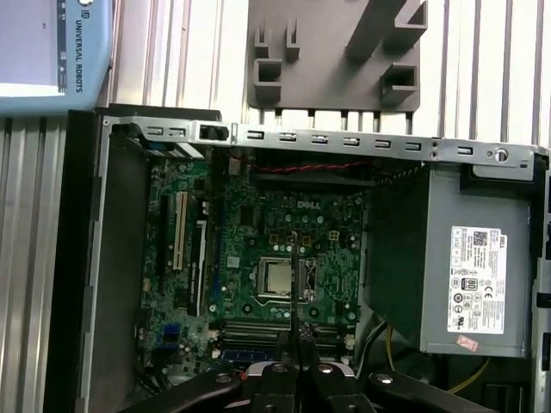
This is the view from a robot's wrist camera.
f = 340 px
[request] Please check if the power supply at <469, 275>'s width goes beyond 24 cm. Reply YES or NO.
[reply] NO
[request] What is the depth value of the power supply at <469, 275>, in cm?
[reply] It's 24.9 cm away.
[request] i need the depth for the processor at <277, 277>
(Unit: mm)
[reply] The depth is 381 mm.
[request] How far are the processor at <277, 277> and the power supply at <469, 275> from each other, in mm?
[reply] About 194 mm, straight-line.
